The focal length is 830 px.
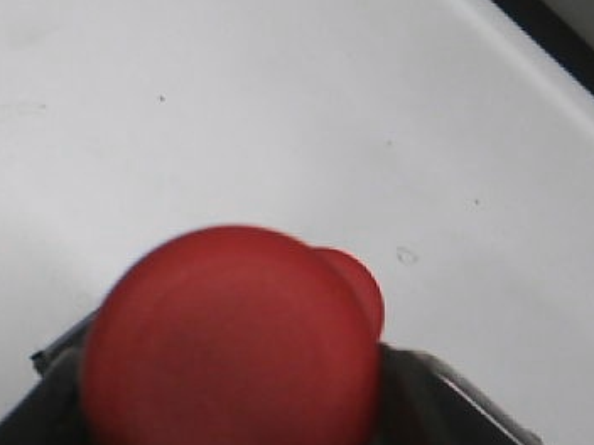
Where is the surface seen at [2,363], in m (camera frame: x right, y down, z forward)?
(-0.100, 0.048, 0.276)

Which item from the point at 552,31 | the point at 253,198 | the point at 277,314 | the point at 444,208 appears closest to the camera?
the point at 277,314

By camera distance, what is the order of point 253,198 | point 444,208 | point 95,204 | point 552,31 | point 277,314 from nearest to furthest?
1. point 277,314
2. point 95,204
3. point 253,198
4. point 444,208
5. point 552,31

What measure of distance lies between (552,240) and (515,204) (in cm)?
2.1

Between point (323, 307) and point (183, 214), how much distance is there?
0.206 meters

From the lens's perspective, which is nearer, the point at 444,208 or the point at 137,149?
the point at 137,149

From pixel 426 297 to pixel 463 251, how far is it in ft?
0.083

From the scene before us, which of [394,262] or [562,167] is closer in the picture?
[394,262]

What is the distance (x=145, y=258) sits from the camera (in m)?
0.109

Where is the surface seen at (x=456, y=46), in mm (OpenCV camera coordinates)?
(68, -75, 359)

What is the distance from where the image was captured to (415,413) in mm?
99

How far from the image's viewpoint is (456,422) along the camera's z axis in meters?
0.098

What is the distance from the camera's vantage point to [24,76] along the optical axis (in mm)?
297

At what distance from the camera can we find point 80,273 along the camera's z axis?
290mm

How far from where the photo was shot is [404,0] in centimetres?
35.5

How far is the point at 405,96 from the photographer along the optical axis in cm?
34.6

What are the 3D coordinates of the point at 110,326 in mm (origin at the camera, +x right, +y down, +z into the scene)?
(-24, 13, 103)

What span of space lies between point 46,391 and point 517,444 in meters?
0.057

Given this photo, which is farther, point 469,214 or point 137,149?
point 469,214

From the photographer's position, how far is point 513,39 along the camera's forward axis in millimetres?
369

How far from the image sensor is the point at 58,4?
1.005ft

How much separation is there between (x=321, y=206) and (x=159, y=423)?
0.750 feet
